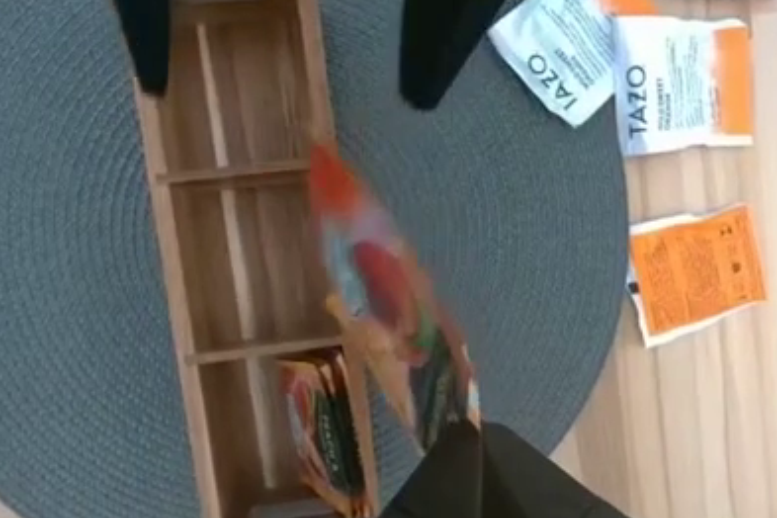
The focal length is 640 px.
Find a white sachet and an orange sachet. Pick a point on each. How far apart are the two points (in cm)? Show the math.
White sachet: at (558, 50), depth ≈ 31.9 cm
Orange sachet: at (694, 273), depth ≈ 34.3 cm
Gap in the image plane ≈ 13.5 cm
Depth gap = 34.3 - 31.9 = 2.4 cm
Straight-line distance = sqrt(gap in the image plane^2 + depth gap^2) = sqrt(13.5^2 + 2.4^2) = 13.7 cm
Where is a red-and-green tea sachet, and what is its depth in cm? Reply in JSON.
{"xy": [380, 297], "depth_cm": 13.0}
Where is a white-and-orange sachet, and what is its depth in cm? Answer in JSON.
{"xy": [673, 82], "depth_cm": 32.5}
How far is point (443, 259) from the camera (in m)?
0.331
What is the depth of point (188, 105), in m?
0.300
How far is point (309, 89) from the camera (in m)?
0.268
